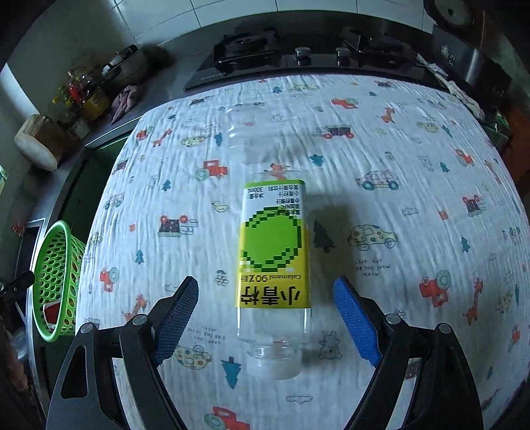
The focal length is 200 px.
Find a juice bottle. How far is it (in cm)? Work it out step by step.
Position in the image: (273, 300)
Edge pixels: (238, 276), (308, 274)
Span in pixels = √((308 − 238)² + (276 − 274)²) = 70 px
Actual span ≈ 4.8 cm
Depth = focal length × actual span ÷ span in pixels = 200 × 4.8 ÷ 70 = 13.7 cm
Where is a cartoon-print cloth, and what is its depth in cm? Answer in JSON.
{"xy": [414, 208], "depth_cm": 17.5}
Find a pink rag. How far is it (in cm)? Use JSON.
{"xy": [126, 100], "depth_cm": 46.4}
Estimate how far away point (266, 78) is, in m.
0.353
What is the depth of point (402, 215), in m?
0.175
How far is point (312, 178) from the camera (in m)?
0.212
